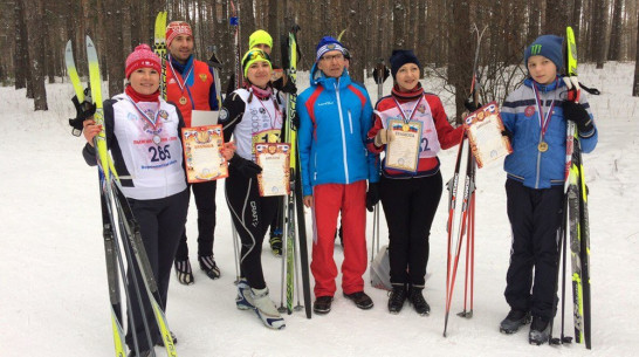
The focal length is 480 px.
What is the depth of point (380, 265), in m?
4.18
